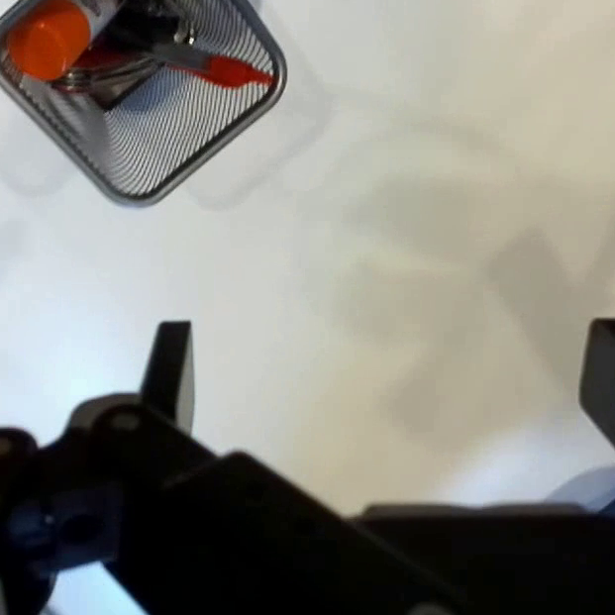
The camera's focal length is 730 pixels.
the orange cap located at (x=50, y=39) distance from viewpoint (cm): 28.8
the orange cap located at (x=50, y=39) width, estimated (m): 0.025
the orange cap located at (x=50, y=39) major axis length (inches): 1.5
